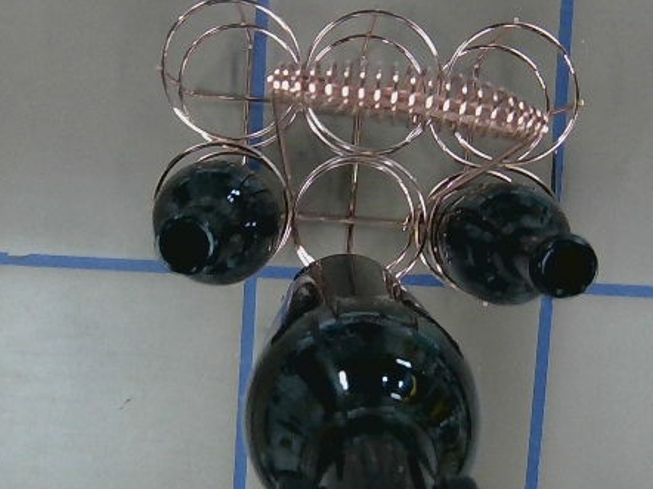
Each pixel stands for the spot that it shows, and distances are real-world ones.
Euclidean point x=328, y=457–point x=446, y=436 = 4.0 centimeters.
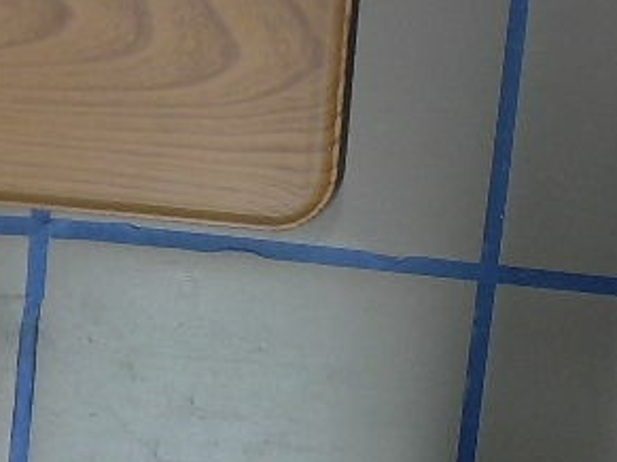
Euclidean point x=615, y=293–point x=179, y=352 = 23.8 centimeters.
